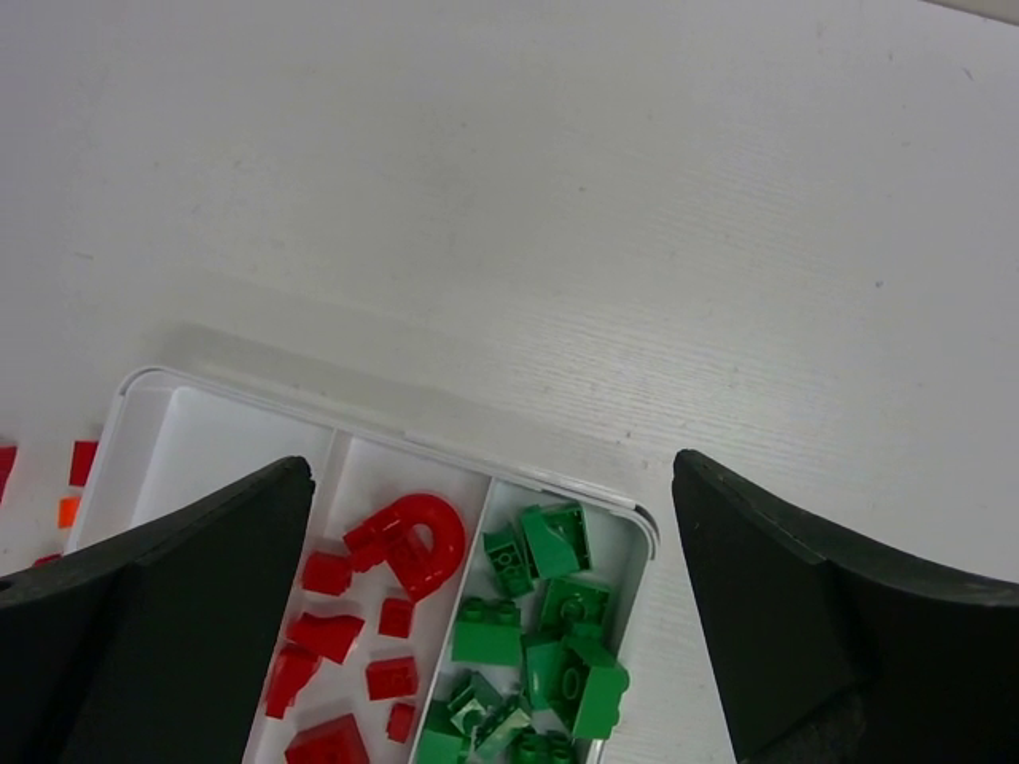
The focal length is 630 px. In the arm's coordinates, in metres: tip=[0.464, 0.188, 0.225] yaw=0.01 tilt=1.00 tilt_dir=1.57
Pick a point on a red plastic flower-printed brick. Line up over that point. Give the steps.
Red plastic flower-printed brick: at (390, 677)
Going straight down, the gripper lands at: (496, 468)
Offset right in the image ≈ -0.055 m
Offset up in the image ≈ -0.104 m
Image right, in the arm's axes = (cos(yaw), sin(yaw)) = (cos(0.01), sin(0.01)) = (1.000, 0.010)
Image up, in the arm's axes = (-sin(yaw), cos(yaw)) = (-0.010, 1.000)
Move = offset right × image right + offset up × image up = -0.055 × (1.000, 0.010) + (-0.104) × (-0.010, 1.000) = (-0.054, -0.105) m
Goal = tip + move = (0.464, 0.188) + (-0.054, -0.105) = (0.410, 0.083) m
Distance to move = √((-0.054)² + (-0.105)²) = 0.118 m
Already lined up (within 0.02 m)? 0.118 ≥ 0.02, so no
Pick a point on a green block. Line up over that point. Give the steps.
Green block: at (486, 629)
Going straight down, the gripper lands at: (496, 468)
Offset right in the image ≈ -0.006 m
Offset up in the image ≈ -0.075 m
Image right, in the arm's axes = (cos(yaw), sin(yaw)) = (cos(0.01), sin(0.01)) = (1.000, 0.010)
Image up, in the arm's axes = (-sin(yaw), cos(yaw)) = (-0.010, 1.000)
Move = offset right × image right + offset up × image up = -0.006 × (1.000, 0.010) + (-0.075) × (-0.010, 1.000) = (-0.005, -0.075) m
Goal = tip + move = (0.464, 0.188) + (-0.005, -0.075) = (0.459, 0.113) m
Distance to move = √((-0.005)² + (-0.075)²) = 0.075 m
Already lined up (within 0.02 m)? 0.075 ≥ 0.02, so no
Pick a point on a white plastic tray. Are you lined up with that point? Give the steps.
White plastic tray: at (182, 436)
Going straight down, the gripper lands at: (496, 468)
Offset right in the image ≈ -0.168 m
Offset up in the image ≈ 0.019 m
Image right, in the arm's axes = (cos(yaw), sin(yaw)) = (cos(0.01), sin(0.01)) = (1.000, 0.010)
Image up, in the arm's axes = (-sin(yaw), cos(yaw)) = (-0.010, 1.000)
Move = offset right × image right + offset up × image up = -0.168 × (1.000, 0.010) + 0.019 × (-0.010, 1.000) = (-0.168, 0.017) m
Goal = tip + move = (0.464, 0.188) + (-0.168, 0.017) = (0.296, 0.205) m
Distance to move = √((-0.168)² + 0.017²) = 0.169 m
Lined up (within 0.02 m)? 0.169 ≥ 0.02, so no
